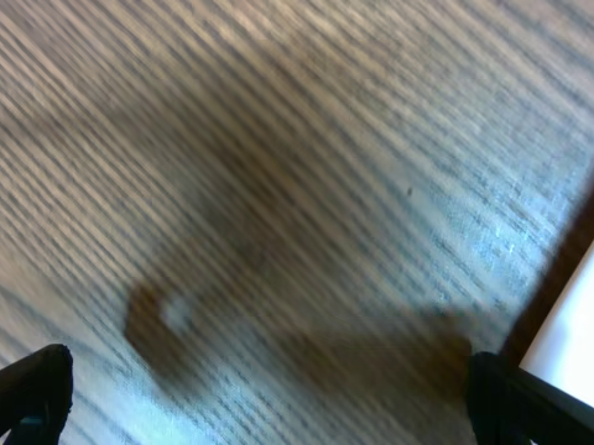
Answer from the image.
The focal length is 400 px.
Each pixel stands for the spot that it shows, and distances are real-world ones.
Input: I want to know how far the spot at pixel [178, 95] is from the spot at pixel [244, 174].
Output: 2.7 cm or so.
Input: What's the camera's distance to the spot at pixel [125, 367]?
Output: Maybe 11.0 cm.
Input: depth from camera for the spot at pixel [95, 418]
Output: That's 11.2 cm.
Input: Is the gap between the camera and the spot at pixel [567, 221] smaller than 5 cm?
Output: No
